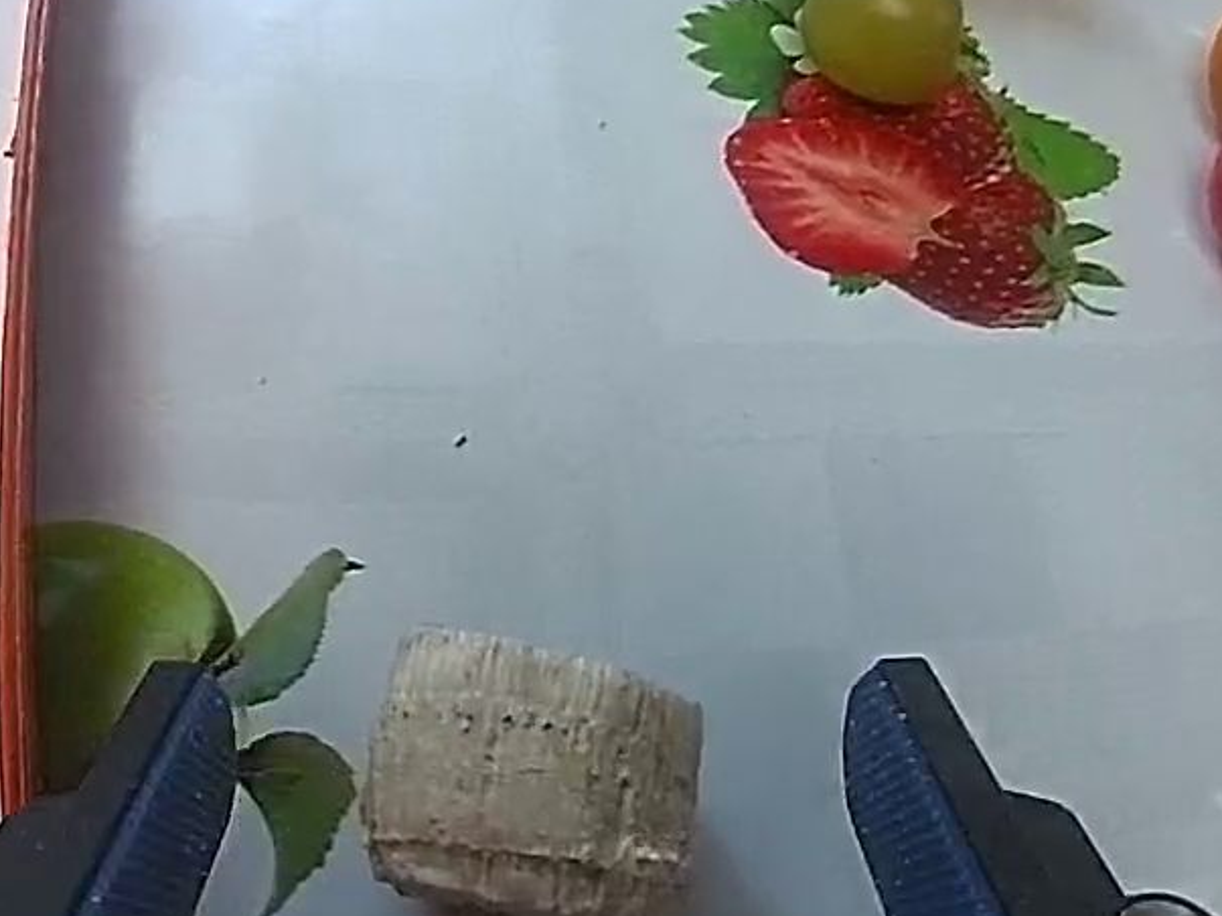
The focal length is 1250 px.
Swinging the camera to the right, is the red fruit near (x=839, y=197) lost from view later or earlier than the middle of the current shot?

later

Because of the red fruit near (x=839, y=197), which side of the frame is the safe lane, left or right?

left

